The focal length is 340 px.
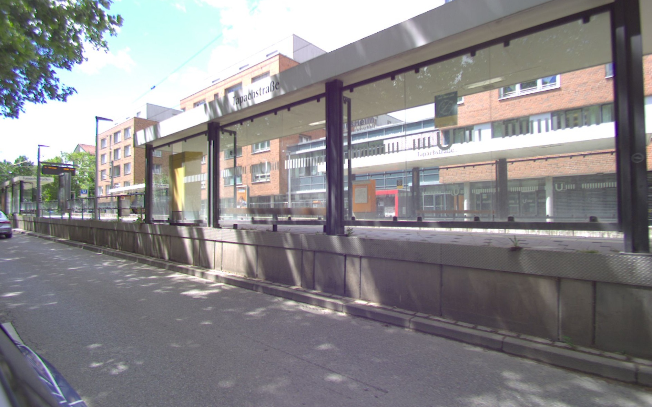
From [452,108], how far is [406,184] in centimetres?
108

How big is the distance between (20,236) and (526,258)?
83.0 feet

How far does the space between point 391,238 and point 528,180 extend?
1931 mm

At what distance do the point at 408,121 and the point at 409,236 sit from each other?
1.73 meters

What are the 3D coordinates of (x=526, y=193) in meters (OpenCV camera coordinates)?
(2.16, -0.11, 3.75)

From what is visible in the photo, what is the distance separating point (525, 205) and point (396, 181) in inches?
62.0

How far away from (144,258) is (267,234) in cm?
531

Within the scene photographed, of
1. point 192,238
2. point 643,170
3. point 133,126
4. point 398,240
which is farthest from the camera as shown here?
point 133,126

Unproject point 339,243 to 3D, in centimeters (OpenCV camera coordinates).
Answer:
(20, 59, 517)

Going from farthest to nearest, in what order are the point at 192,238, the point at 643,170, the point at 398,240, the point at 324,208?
the point at 192,238, the point at 324,208, the point at 398,240, the point at 643,170

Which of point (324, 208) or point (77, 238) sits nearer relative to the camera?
point (324, 208)

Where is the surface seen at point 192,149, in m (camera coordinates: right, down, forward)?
(-4.31, -1.68, 10.98)

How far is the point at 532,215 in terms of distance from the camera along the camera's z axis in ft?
12.2

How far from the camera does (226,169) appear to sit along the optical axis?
7478 millimetres

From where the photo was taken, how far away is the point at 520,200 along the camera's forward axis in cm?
378

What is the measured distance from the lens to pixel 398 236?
212 inches

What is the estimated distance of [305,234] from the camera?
20.2 feet

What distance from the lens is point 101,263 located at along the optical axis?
9.28 meters

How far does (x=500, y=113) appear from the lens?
12.8 ft

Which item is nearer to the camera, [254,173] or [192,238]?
[254,173]

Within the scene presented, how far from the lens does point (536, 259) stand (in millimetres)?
3530

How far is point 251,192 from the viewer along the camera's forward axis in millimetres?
6866

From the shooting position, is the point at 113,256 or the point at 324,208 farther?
the point at 113,256
